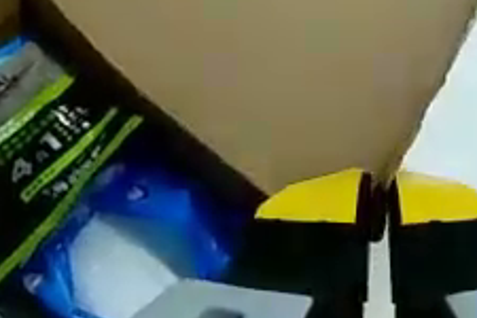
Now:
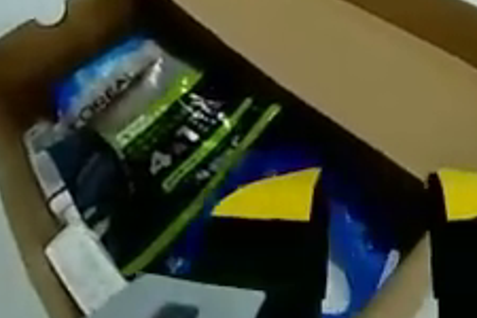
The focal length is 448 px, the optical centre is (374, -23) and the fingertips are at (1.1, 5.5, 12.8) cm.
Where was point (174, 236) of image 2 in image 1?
[33, 249]
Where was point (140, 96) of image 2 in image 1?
[14, 100]
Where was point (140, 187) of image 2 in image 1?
[2, 196]
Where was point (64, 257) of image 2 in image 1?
out of view
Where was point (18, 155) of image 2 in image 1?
out of view
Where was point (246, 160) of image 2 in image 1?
[107, 173]
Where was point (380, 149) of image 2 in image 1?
[229, 161]
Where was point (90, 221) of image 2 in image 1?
out of view
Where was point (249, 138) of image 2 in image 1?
[108, 149]
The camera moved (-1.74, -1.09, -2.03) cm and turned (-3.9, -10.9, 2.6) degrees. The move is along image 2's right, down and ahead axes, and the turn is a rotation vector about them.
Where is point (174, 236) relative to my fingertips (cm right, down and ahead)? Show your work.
In image 1: (33, 249)
Lens distortion: too large to triangulate
Depth by eye ≈ 16.0 cm
Right of the camera ≈ -8.9 cm
Down from the camera ≈ 11.5 cm
Offset = (right, down, depth) - fingertips = (-8.9, 11.5, 16.0) - (1.1, 5.5, 12.8) = (-10.0, 6.0, 3.2) cm
Between the fingers? no
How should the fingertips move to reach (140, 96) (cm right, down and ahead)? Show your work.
In image 1: (14, 100)
Lens distortion: too large to triangulate
Depth by eye ≈ 25.2 cm
Right of the camera ≈ -15.0 cm
Down from the camera ≈ 7.6 cm
Offset = (right, down, depth) - fingertips = (-15.0, 7.6, 25.2) - (1.1, 5.5, 12.8) = (-16.1, 2.1, 12.4) cm
Between the fingers? no
